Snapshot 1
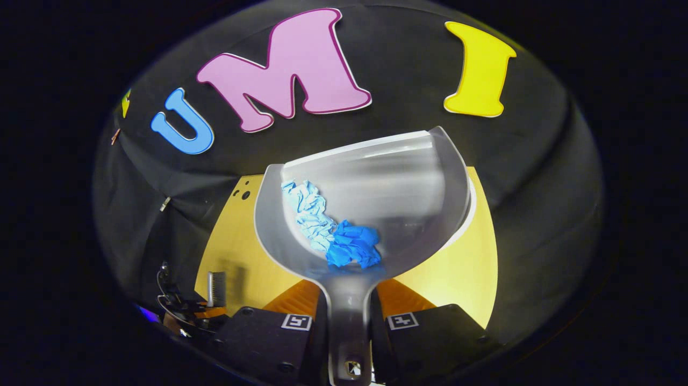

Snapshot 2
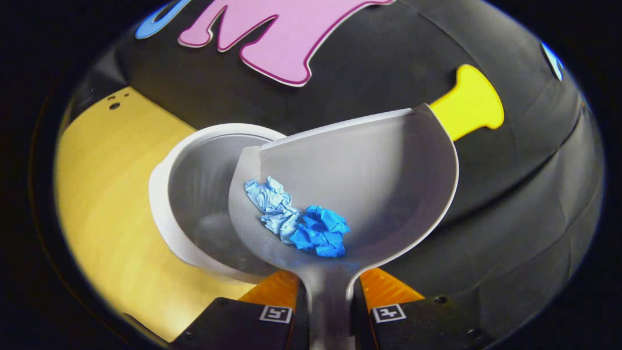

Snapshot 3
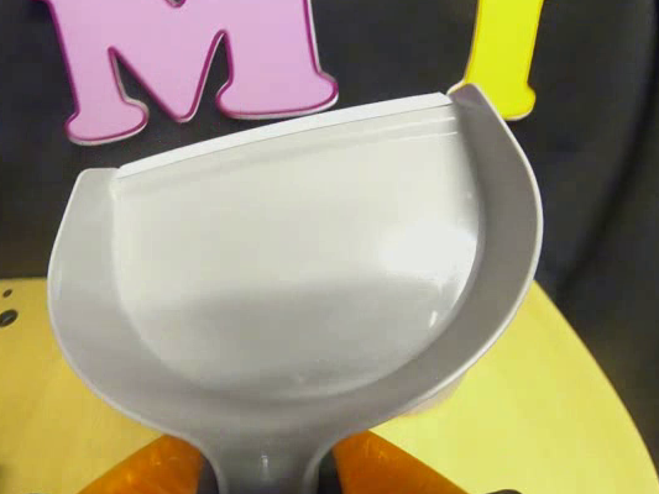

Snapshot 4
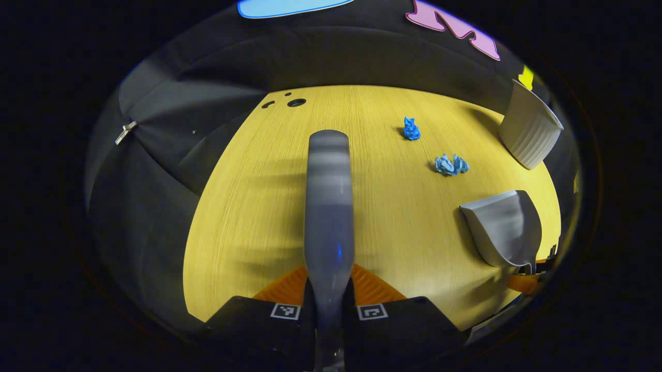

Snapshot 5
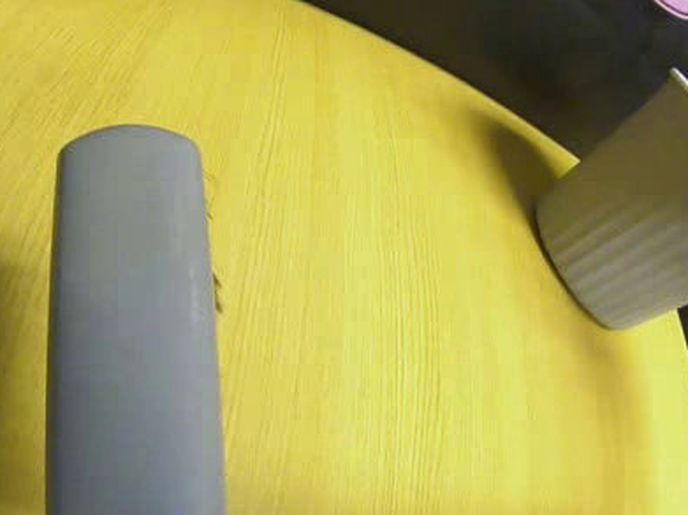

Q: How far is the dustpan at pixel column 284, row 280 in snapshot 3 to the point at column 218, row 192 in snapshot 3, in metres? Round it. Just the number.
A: 0.06
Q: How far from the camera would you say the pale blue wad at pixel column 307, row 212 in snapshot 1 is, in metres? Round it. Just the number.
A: 0.19
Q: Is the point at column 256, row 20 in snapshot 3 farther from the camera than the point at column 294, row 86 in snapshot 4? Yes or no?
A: no
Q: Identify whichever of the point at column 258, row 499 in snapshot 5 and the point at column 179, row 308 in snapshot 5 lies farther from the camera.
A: point at column 258, row 499 in snapshot 5
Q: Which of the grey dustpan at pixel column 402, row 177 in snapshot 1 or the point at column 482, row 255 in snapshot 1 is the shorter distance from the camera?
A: grey dustpan at pixel column 402, row 177 in snapshot 1
